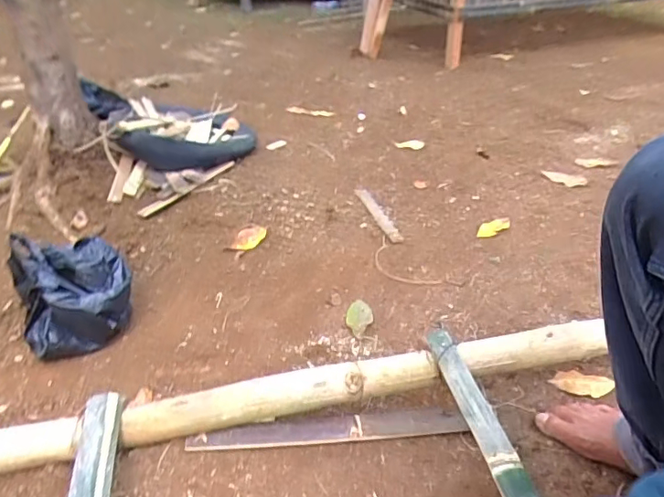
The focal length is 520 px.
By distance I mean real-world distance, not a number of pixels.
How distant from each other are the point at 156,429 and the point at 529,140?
131.5 centimetres

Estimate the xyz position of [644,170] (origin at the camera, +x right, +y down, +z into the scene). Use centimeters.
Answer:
(22.4, -5.6, 37.2)

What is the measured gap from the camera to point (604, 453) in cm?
62.6

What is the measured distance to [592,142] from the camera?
152.4 centimetres

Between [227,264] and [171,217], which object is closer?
[227,264]

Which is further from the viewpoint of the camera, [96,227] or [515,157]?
[515,157]

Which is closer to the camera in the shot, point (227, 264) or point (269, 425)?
point (269, 425)

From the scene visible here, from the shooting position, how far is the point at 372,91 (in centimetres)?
205.7

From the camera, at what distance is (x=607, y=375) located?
77.8 centimetres

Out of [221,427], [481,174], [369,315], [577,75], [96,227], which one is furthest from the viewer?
[577,75]

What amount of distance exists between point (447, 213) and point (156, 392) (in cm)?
72.3

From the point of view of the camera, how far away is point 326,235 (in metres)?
1.053

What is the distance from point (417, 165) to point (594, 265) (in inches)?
21.66

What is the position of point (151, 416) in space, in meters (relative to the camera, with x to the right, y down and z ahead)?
(-0.222, 0.206, 0.635)

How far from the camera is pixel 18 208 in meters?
1.047

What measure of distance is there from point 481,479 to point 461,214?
25.76 inches

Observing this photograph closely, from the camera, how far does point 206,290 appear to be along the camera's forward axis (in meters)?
0.904

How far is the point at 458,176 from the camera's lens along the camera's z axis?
129.9 centimetres

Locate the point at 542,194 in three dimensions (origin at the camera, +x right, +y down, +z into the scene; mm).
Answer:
(507, -131, 1243)

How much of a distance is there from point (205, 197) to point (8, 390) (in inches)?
20.34

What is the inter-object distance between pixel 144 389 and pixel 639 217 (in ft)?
2.097

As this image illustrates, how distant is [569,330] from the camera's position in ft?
2.364

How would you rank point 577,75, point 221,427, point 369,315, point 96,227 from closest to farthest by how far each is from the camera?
point 221,427
point 369,315
point 96,227
point 577,75
